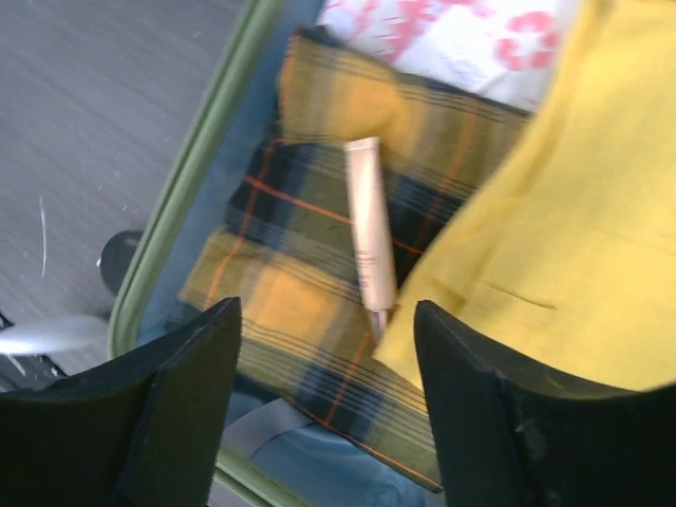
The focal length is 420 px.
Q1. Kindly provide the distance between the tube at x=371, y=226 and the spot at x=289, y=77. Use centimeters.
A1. The distance is about 9.1 cm.

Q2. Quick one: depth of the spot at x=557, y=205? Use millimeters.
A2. Close to 197 mm.

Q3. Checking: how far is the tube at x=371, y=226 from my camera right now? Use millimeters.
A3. The camera is 239 mm from the tube at x=371, y=226.

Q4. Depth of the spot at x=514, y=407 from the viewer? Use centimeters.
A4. 6.8 cm or so.

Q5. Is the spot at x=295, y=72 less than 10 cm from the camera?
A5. No

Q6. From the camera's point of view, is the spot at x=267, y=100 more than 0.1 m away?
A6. Yes

